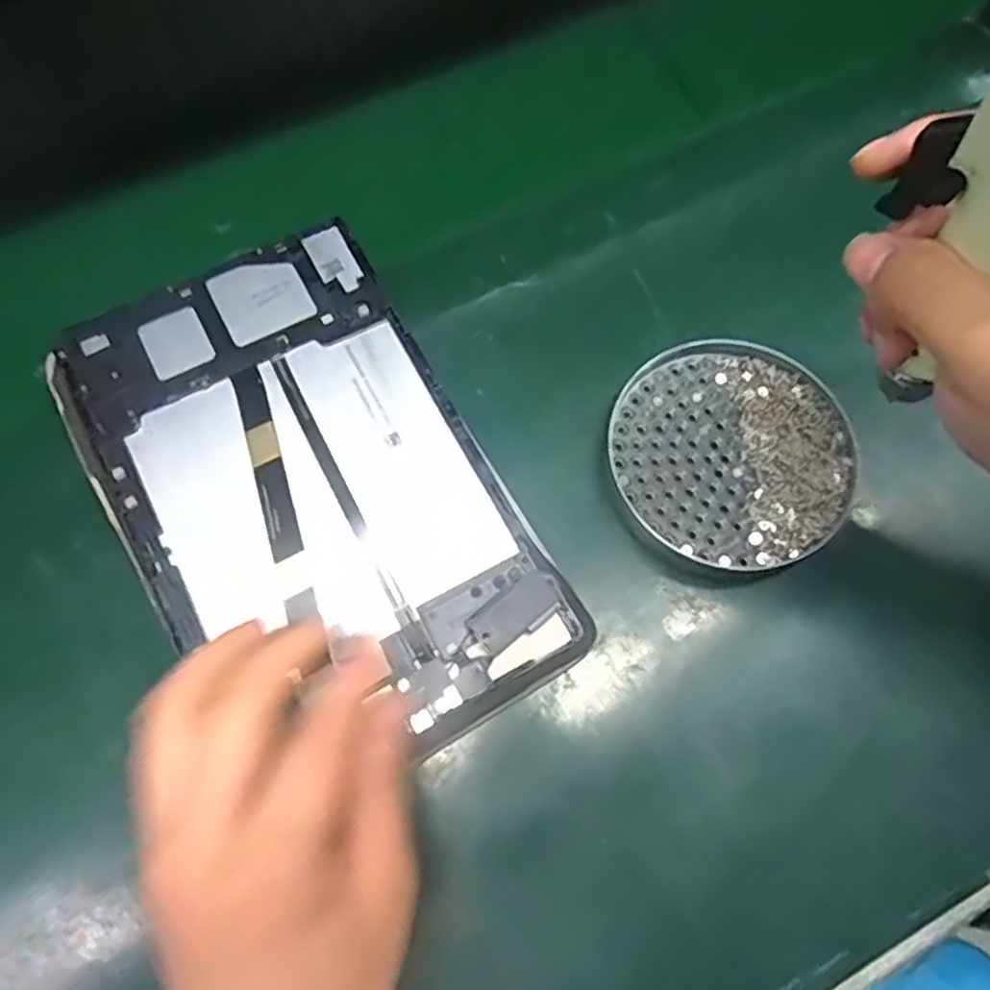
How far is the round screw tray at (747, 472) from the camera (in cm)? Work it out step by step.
Edge pixels: (607, 458), (858, 458)
True size ~ 12.0 cm
Size in pixels = 858 - 607 = 251 px
Focal length ~ 750 px
Depth = focal length * true size / size in pixels = 750 * 12.0 / 251 = 35.9 cm
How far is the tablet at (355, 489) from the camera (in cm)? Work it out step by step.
Edge pixels: (164, 290), (450, 744)
True size ~ 23.5 cm
Size in pixels = sqrt((450 - 164)**2 + (744 - 290)**2) = 537 px
Depth = focal length * true size / size in pixels = 750 * 23.5 / 537 = 32.8 cm
